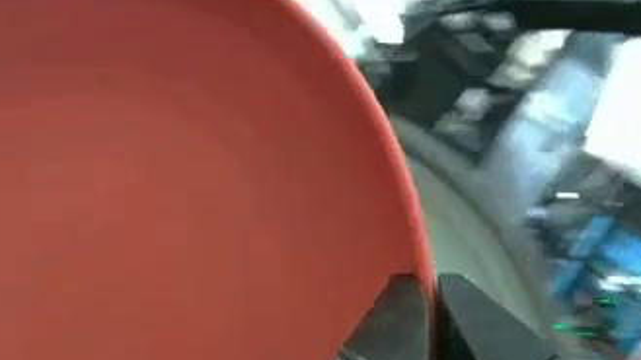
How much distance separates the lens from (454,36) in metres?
0.537

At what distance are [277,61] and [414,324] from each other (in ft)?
0.271

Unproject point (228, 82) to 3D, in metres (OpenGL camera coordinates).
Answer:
(-0.022, 0.023, -0.155)

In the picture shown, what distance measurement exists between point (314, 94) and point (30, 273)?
88 millimetres

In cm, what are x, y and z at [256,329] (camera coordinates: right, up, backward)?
(-1.4, -3.4, -14.6)

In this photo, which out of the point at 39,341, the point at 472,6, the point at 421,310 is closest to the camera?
the point at 421,310

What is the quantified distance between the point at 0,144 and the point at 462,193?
0.573ft

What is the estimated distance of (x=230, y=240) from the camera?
153mm

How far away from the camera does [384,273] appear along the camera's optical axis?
0.420 ft

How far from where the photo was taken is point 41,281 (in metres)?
0.166

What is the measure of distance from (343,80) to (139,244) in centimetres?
6.8

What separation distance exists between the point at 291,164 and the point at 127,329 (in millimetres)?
57

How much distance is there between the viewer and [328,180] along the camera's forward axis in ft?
0.460

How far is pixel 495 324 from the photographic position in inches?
3.19

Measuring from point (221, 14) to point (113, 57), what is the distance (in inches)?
1.28

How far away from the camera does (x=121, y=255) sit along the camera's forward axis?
162mm

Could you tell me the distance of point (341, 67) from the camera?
130mm

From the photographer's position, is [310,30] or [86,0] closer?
[310,30]

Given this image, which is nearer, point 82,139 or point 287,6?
point 287,6

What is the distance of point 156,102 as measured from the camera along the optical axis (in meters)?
0.164

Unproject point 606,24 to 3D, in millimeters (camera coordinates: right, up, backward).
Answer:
(196, 107, -417)

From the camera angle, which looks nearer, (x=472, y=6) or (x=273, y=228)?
(x=273, y=228)

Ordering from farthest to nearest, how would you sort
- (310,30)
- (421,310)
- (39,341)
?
(39,341), (310,30), (421,310)
